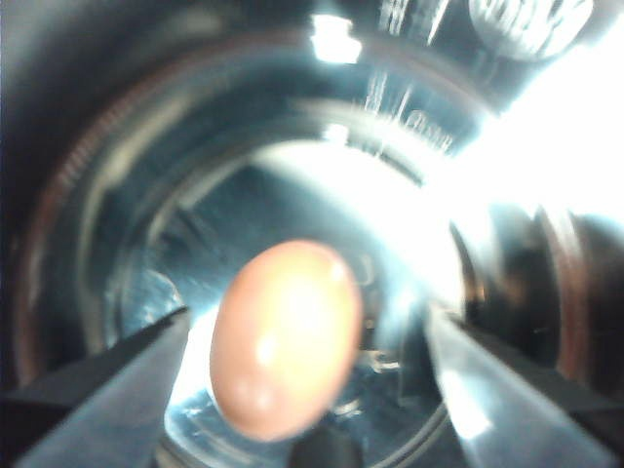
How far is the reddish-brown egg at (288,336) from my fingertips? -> Approximately 1.8 centimetres.
